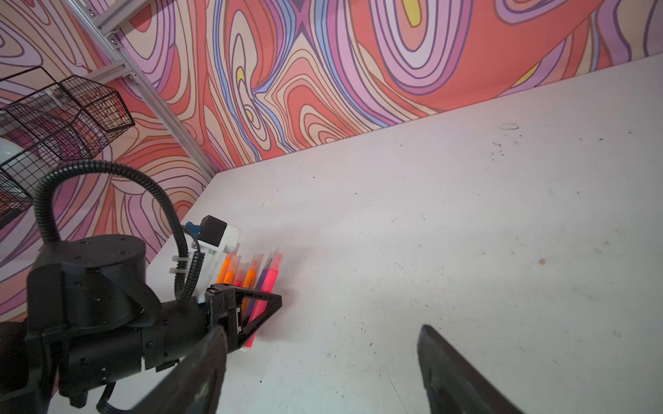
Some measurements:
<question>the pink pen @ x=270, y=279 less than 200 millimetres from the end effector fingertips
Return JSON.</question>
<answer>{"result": false}</answer>
